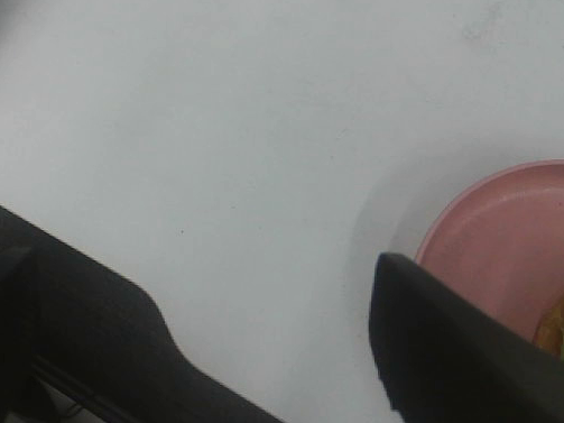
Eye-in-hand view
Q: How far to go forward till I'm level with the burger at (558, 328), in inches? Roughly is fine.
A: 6 in
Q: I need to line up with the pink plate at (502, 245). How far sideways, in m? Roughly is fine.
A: 0.19 m right
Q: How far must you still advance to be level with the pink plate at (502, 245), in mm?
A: 206 mm
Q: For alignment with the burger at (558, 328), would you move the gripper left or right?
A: right
